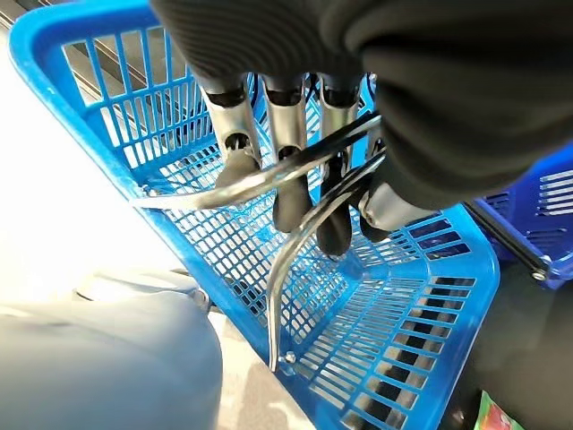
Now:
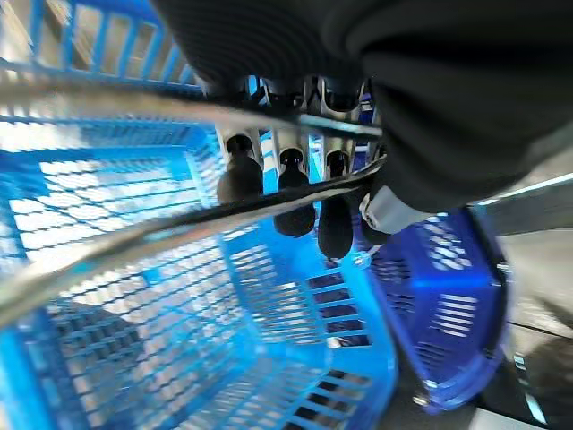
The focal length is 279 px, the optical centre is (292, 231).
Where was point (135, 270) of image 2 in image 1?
[254, 239]
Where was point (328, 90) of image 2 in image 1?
on the gripper
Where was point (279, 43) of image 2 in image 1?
on the gripper
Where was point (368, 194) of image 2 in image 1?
on the gripper
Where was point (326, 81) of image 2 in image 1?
on the gripper
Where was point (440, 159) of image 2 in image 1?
on the gripper
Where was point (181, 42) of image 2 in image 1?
on the gripper
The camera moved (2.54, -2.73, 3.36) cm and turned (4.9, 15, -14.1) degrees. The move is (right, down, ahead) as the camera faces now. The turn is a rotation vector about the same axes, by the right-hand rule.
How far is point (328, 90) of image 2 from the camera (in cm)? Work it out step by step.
Match in image 1: it moves with the camera, so can't triangulate
Estimated depth: about 10.9 cm
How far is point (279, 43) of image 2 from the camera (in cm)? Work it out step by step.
Match in image 1: it moves with the camera, so can't triangulate
Estimated depth: about 6.5 cm
